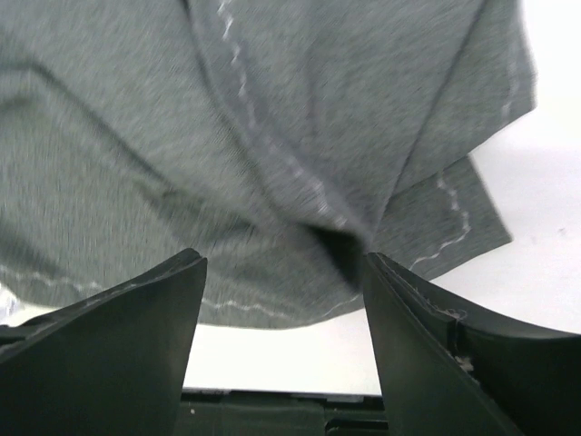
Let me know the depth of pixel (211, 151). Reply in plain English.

The distance from the camera to pixel (211, 151) comes out to 19.0 centimeters.

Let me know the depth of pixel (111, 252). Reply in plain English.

The distance from the camera to pixel (111, 252) comes out to 27.6 centimeters.

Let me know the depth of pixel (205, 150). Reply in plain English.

The distance from the camera to pixel (205, 150) comes out to 19.0 centimeters.

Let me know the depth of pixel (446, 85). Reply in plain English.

The distance from the camera to pixel (446, 85) comes out to 22.9 centimeters.

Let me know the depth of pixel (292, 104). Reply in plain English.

The distance from the camera to pixel (292, 104) comes out to 24.0 centimeters.

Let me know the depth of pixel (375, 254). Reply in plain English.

The distance from the camera to pixel (375, 254) comes out to 13.7 centimeters.

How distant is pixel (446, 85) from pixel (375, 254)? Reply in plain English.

The straight-line distance between pixel (375, 254) and pixel (446, 85) is 15.1 centimeters.

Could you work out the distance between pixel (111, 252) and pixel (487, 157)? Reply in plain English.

The straight-line distance between pixel (111, 252) and pixel (487, 157) is 28.3 centimeters.

